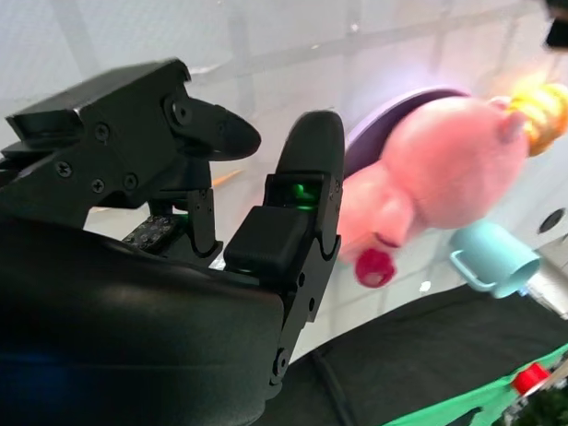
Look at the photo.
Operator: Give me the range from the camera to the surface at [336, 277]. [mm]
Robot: 456 mm or so.
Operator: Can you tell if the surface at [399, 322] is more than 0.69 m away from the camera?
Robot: yes
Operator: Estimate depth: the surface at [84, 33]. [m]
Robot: It's roughly 0.197 m from the lens.
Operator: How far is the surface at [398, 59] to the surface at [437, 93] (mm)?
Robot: It's about 55 mm.
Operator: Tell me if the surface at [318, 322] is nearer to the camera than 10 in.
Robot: no
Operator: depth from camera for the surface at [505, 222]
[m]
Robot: Its depth is about 0.565 m.
